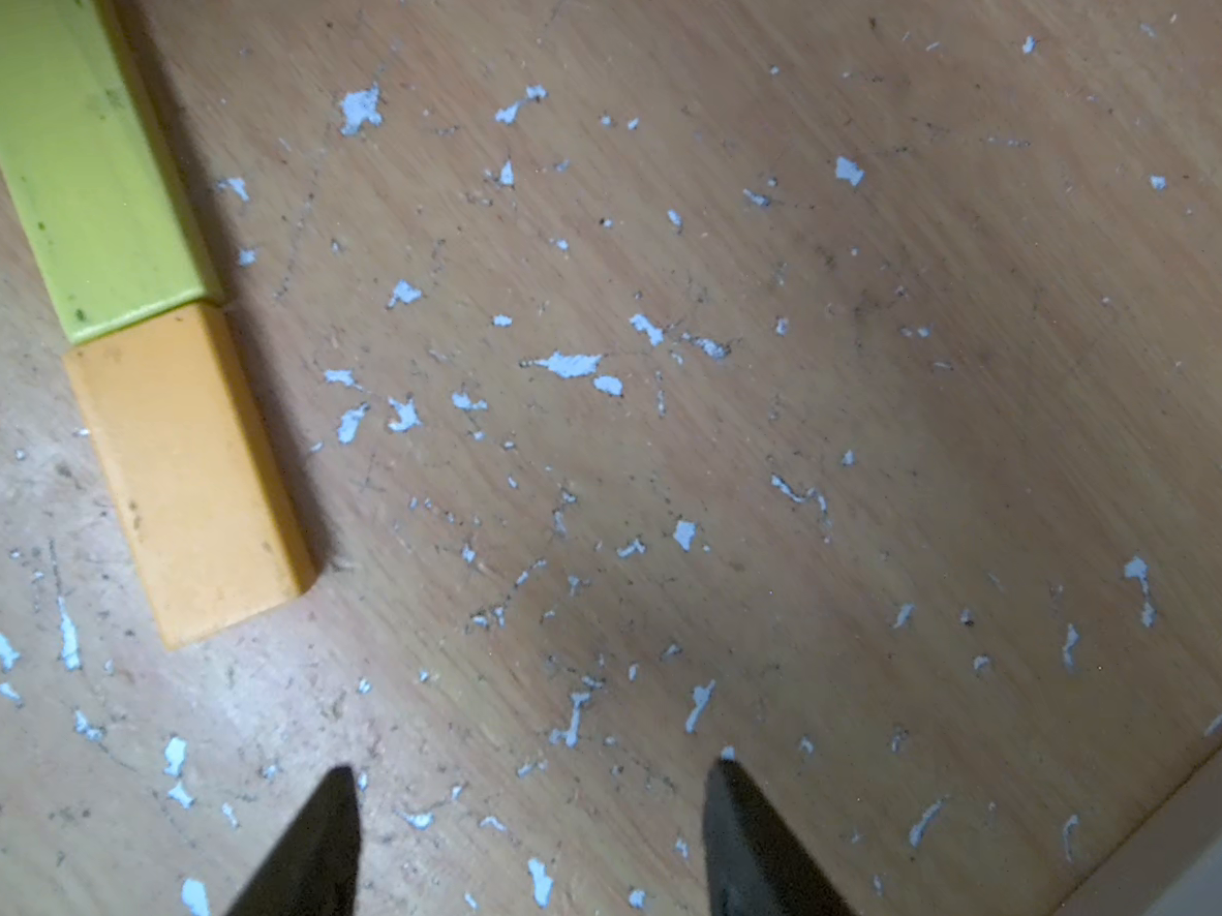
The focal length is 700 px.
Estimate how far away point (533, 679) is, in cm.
15.9
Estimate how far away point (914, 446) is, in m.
0.169
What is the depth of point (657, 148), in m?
0.164
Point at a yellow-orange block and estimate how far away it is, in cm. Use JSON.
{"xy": [162, 388], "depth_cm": 13.9}
